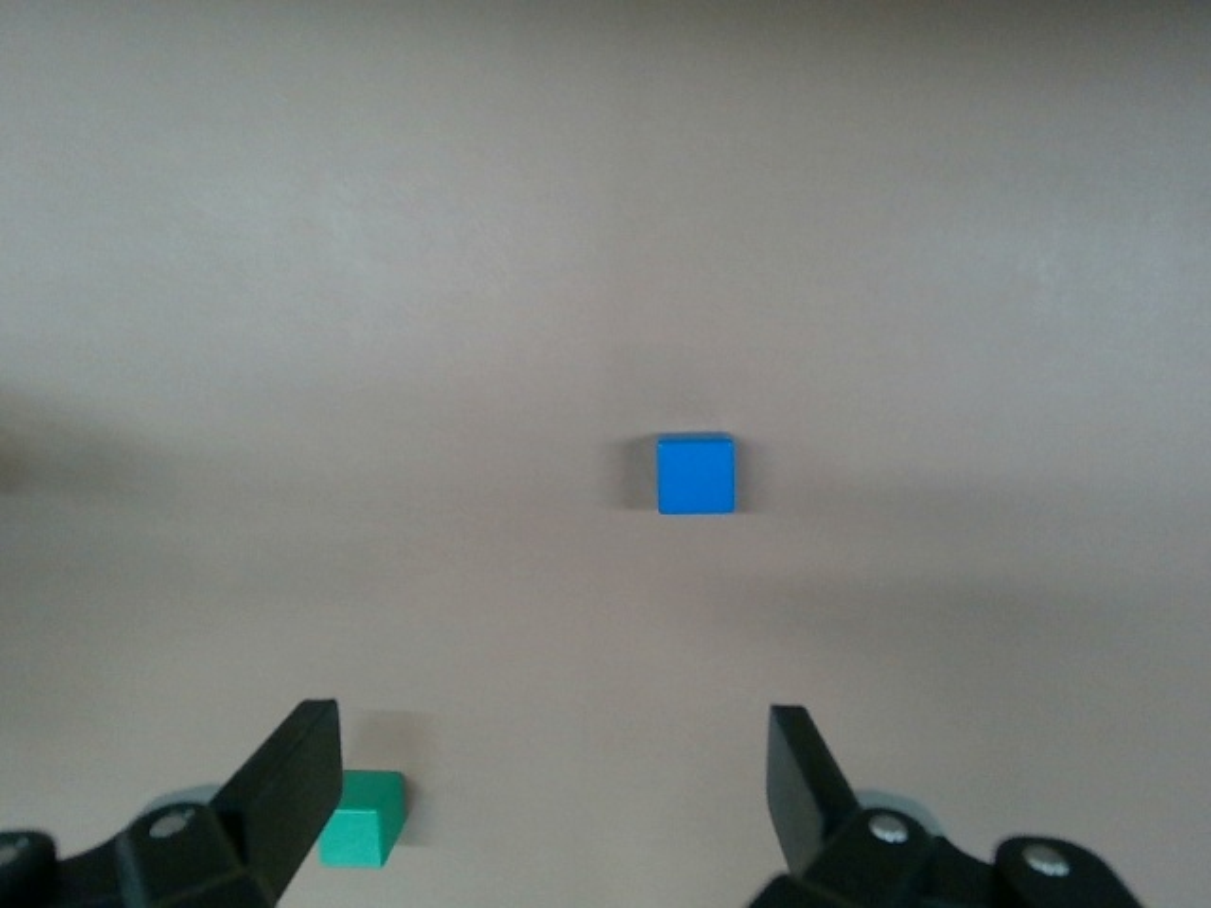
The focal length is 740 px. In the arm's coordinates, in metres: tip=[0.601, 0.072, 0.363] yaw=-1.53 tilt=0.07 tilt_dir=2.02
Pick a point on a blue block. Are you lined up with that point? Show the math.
Blue block: at (695, 464)
Where the gripper would land: (623, 465)
Gap right in the image ≈ 0.049 m
Gap up in the image ≈ 0.008 m
Image right, in the arm's axes = (cos(yaw), sin(yaw)) = (cos(-1.53), sin(-1.53)) = (0.041, -0.999)
Image up, in the arm's axes = (-sin(yaw), cos(yaw)) = (0.999, 0.041)
Move = gap right × image right + gap up × image up = 0.049 × (0.041, -0.999) + 0.008 × (0.999, 0.041) = (0.010, -0.049) m
Goal = tip + move = (0.601, 0.072) + (0.010, -0.049) = (0.611, 0.023) m
Distance to move = √(0.010² + (-0.049)²) = 0.050 m
Lined up (within 0.02 m)? 0.050 ≥ 0.02, so no
